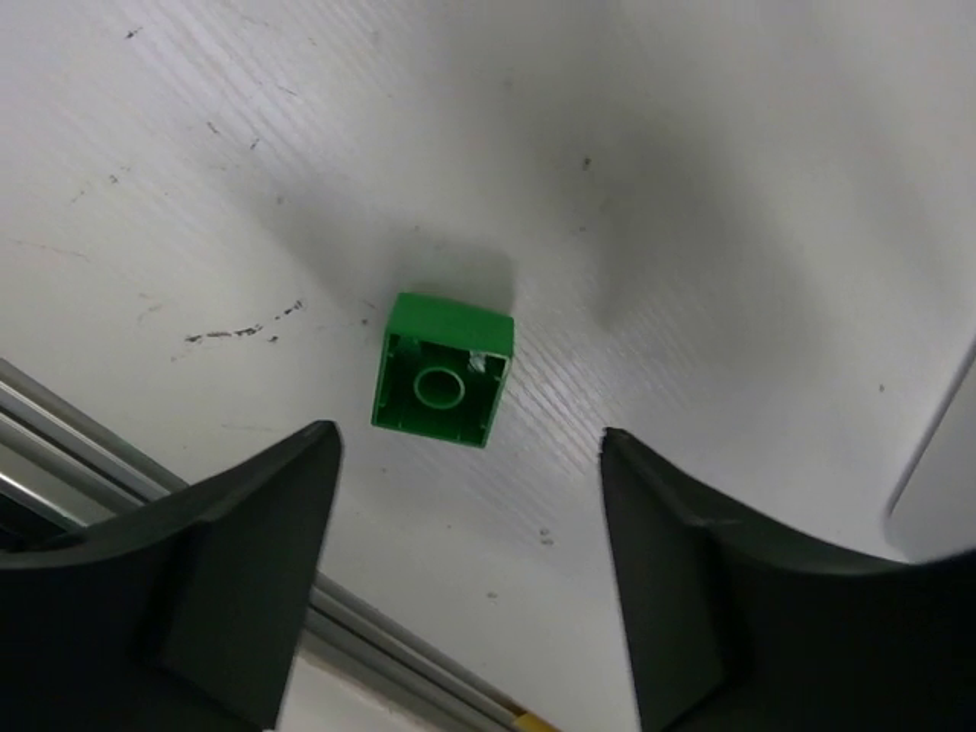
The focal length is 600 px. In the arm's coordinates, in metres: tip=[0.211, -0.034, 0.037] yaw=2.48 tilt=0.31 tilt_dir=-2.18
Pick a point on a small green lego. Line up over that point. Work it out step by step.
Small green lego: at (444, 391)
Spot straight below the gripper: (466, 406)
Gap right in the picture ≈ -0.006 m
Gap up in the picture ≈ 0.006 m
Picture right, in the arm's axes = (cos(yaw), sin(yaw)) = (cos(2.48), sin(2.48)) = (-0.789, 0.614)
Picture up, in the arm's axes = (-sin(yaw), cos(yaw)) = (-0.614, -0.789)
Move = gap right × picture right + gap up × picture up = -0.006 × (-0.789, 0.614) + 0.006 × (-0.614, -0.789) = (0.001, -0.008) m
New position = tip + move = (0.211, -0.034) + (0.001, -0.008) = (0.212, -0.042) m
Length of the move = √(0.001² + (-0.008)²) = 0.008 m
Lined up before moving (within 0.02 m)? 0.008 < 0.02, so yes
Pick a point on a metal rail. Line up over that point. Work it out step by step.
Metal rail: at (92, 443)
Spot straight below the gripper: (466, 406)
Gap right in the picture ≈ -0.128 m
Gap up in the picture ≈ -0.034 m
Picture right, in the arm's axes = (cos(yaw), sin(yaw)) = (cos(2.48), sin(2.48)) = (-0.789, 0.614)
Picture up, in the arm's axes = (-sin(yaw), cos(yaw)) = (-0.614, -0.789)
Move = gap right × picture right + gap up × picture up = -0.128 × (-0.789, 0.614) + (-0.034) × (-0.614, -0.789) = (0.122, -0.052) m
New position = tip + move = (0.211, -0.034) + (0.122, -0.052) = (0.333, -0.086) m
Length of the move = √(0.122² + (-0.052)²) = 0.133 m
Lined up before moving (within 0.02 m)? 0.133 ≥ 0.02, so no
